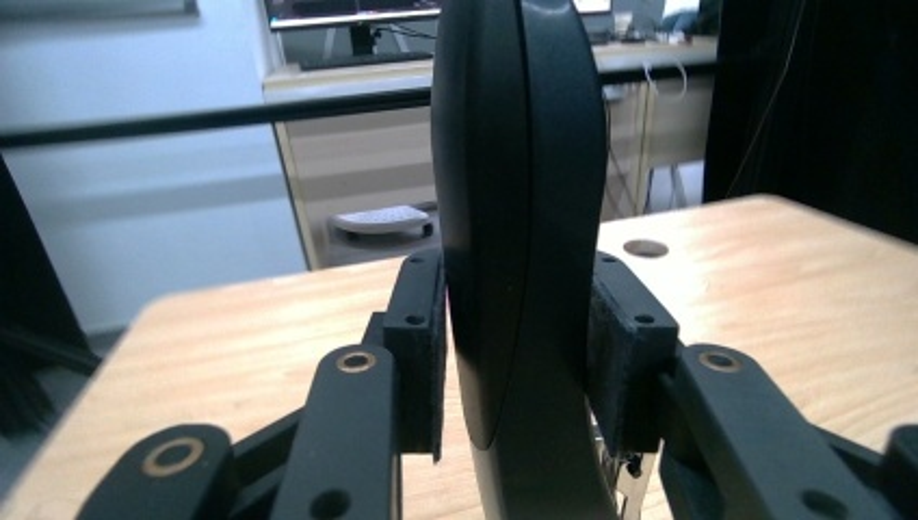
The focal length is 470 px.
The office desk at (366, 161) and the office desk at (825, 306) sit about 1268 mm from each other.
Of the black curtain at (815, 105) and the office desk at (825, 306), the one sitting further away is the black curtain.
